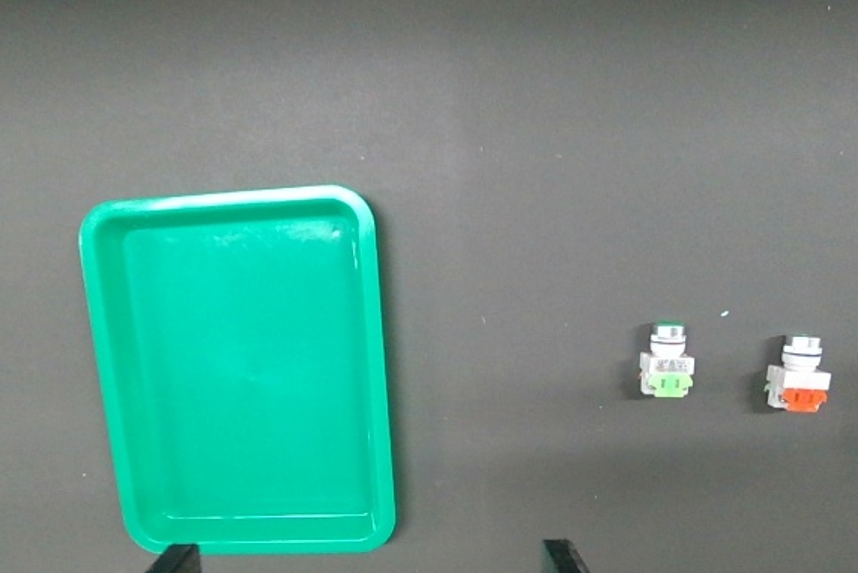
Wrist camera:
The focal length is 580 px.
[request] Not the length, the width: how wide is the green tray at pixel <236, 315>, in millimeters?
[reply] 267 mm
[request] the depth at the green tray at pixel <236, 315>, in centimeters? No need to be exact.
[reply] 54 cm
